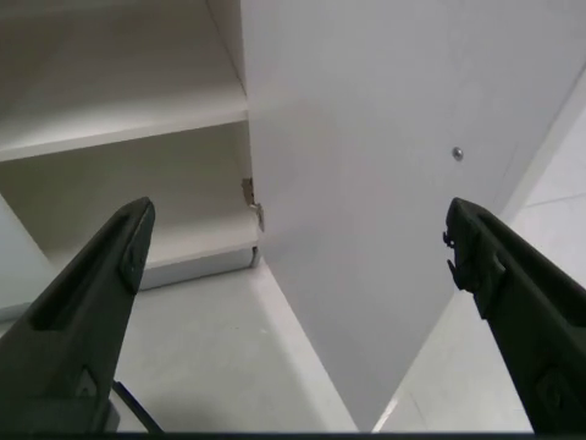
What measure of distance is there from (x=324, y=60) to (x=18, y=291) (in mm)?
658

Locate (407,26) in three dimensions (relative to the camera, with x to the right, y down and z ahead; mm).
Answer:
(63, -108, 223)

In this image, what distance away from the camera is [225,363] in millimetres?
718

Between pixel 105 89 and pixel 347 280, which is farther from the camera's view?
pixel 105 89

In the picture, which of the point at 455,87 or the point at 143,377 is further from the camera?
the point at 143,377

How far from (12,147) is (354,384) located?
53.5 centimetres

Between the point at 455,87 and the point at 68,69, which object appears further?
the point at 68,69

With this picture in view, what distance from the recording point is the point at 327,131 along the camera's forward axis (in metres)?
0.35

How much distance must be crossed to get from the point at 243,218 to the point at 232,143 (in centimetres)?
19.5

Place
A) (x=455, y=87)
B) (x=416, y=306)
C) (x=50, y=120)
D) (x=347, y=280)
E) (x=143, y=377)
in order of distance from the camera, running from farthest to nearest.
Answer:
(x=143, y=377)
(x=50, y=120)
(x=347, y=280)
(x=416, y=306)
(x=455, y=87)

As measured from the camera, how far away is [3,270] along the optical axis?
24.33 inches

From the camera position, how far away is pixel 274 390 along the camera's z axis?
27.08 inches

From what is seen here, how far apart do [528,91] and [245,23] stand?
0.36 metres

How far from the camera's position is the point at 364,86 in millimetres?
280

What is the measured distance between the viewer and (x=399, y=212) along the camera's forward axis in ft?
0.95

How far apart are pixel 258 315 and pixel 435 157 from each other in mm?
602

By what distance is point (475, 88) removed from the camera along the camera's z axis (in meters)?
0.20

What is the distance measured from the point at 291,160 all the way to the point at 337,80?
0.16 meters

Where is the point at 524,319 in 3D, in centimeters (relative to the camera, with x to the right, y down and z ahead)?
(5.1, 2.2, 8.9)

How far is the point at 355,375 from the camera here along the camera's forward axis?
488 millimetres

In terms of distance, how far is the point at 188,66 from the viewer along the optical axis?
63.6 centimetres

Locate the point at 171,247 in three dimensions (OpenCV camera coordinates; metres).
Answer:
(-0.229, 0.052, 0.731)

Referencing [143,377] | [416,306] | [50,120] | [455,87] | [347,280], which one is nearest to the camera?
[455,87]
